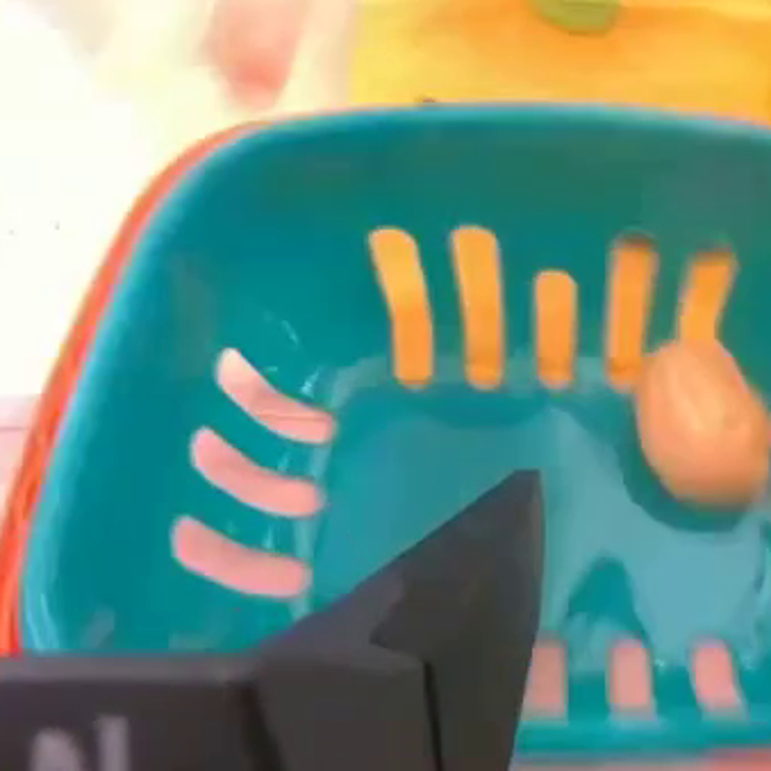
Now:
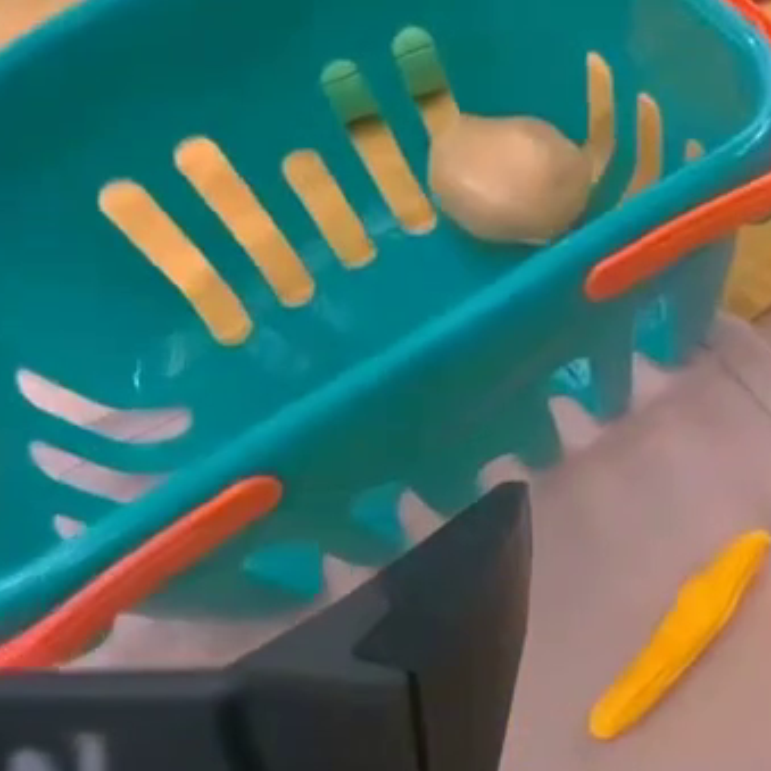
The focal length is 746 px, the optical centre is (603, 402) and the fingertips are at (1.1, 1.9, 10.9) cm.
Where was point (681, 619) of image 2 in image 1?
out of view
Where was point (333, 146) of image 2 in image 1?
[590, 283]
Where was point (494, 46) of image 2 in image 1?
out of view
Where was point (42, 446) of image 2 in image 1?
[205, 429]
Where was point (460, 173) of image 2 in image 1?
[682, 391]
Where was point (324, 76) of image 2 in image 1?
[620, 233]
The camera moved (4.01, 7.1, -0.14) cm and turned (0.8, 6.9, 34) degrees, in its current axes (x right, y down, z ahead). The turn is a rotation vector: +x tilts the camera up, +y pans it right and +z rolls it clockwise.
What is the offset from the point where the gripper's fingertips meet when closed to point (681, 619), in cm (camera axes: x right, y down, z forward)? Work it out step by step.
Same point in image 1: out of view, so can't triangulate
Depth ≈ 19.8 cm
Right of the camera = (x − centre x) × depth ÷ focal length = (681 − 603) × 19.8 ÷ 746 = 2.1 cm
Down from the camera = (y − centre y) × depth ÷ focal length = (619 − 402) × 19.8 ÷ 746 = 5.8 cm
From the fingertips = (right, down, depth) − fingertips = (2.1, 5.8, 19.8) − (1.1, 1.9, 10.9) = (1.0, 3.9, 8.9) cm
Between the fingers? no
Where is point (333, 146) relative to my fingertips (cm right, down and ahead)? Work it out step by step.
Same point in image 1: (590, 283)
Lens distortion: small
With the camera's turn undone = (590, 283) rotated by (-0.8, -6.9, -34) degrees = (442, 346)
Shift in y = 346 − 146 = 200 px
Pixels from centre = 346 − 402 = -56 px
Depth = (focal length × move down − pixels from centre × move ahead) ÷ shift = (746 × 7.1 − (-56) × (-0.14)) ÷ 200 = (5296.6 − 7.84) ÷ 200 = 5288.76 ÷ 200 = 26.4 cm
Right of the camera = (x − centre x) × depth ÷ focal length = (333 − 603) × 26.4 ÷ 746 = -9.6 cm
Down from the camera = (y − centre y) × depth ÷ focal length = (146 − 402) × 26.4 ÷ 746 = -9.1 cm
From the fingertips = (right, down, depth) − fingertips = (-9.6, -9.1, 26.4) − (1.1, 1.9, 10.9) = (-10.7, -11.0, 15.5) cm
Between the fingers? no
